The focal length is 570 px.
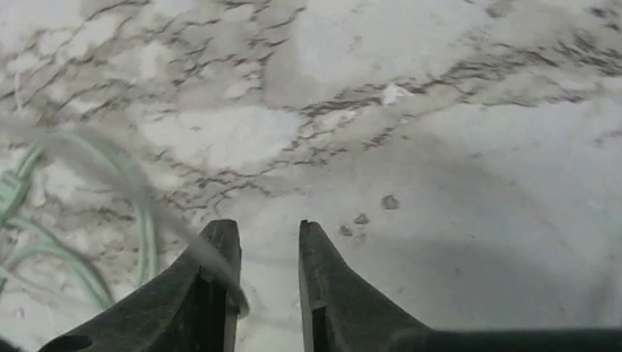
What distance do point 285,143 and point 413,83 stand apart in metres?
0.05

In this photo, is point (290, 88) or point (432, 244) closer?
point (432, 244)

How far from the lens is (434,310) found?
191 mm

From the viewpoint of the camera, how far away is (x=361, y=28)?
203mm

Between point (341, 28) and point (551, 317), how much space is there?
4.64 inches

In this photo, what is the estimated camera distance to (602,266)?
0.17m

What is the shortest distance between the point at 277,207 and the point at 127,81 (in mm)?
93

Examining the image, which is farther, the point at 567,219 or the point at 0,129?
the point at 0,129

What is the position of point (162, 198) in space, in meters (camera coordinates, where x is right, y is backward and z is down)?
(-0.063, -0.240, 0.009)

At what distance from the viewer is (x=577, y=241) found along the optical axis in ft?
0.57

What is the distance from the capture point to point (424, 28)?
0.634ft

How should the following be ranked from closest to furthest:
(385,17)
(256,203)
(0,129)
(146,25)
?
1. (385,17)
2. (256,203)
3. (146,25)
4. (0,129)

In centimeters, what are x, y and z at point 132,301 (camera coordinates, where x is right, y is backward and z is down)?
(-2.9, -9.2, 2.0)

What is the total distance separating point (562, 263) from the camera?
175 mm

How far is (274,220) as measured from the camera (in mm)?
217

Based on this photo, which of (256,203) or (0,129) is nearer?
(256,203)

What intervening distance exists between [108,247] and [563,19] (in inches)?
7.91

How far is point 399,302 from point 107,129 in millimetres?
149

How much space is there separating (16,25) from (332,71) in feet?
0.59

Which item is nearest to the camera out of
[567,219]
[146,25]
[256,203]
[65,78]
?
[567,219]

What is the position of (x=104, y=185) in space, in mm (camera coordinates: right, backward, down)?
(-93, -254, 4)

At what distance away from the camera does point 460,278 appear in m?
0.19

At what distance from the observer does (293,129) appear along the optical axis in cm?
21.4
